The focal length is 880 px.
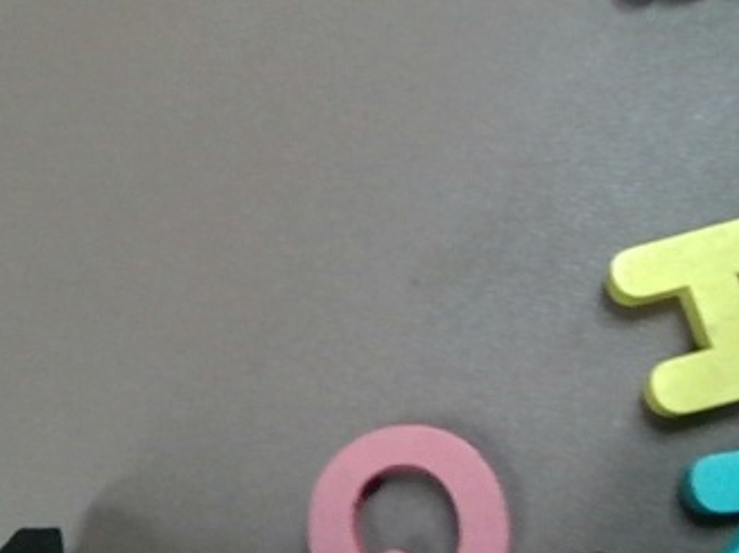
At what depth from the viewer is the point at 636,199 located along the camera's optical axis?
0.160 meters

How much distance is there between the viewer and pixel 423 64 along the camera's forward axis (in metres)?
0.174

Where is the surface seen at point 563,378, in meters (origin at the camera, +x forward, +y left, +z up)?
(0.152, -0.034, -0.018)

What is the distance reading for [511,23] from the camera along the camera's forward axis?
17.4 cm

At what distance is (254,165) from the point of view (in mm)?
172

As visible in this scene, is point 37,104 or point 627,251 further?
point 37,104

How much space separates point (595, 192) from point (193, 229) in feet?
0.251

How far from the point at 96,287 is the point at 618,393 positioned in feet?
0.323

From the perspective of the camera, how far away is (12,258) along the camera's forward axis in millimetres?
173

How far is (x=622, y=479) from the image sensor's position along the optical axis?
5.75 inches

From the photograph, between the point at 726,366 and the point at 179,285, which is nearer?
the point at 726,366

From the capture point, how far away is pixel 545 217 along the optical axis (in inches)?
6.35

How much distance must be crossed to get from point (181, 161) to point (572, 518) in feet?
0.326

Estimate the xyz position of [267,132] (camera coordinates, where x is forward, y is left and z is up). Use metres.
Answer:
(0.174, 0.020, 0.029)

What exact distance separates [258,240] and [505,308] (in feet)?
0.158

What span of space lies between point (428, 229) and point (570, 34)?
0.161 feet

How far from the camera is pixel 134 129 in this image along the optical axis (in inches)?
7.01

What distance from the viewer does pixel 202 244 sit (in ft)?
0.553

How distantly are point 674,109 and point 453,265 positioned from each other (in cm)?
5.2

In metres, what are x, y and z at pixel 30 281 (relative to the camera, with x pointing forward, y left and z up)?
(0.171, 0.066, -0.001)

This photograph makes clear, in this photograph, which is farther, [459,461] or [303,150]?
[303,150]
